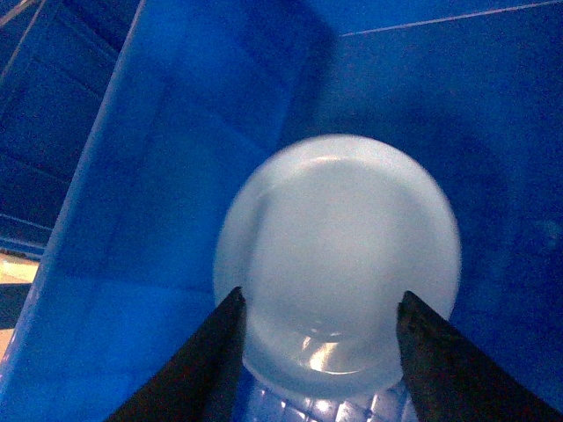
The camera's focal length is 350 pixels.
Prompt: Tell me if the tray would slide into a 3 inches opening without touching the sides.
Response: No

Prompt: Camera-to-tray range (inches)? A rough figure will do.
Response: About 11 inches

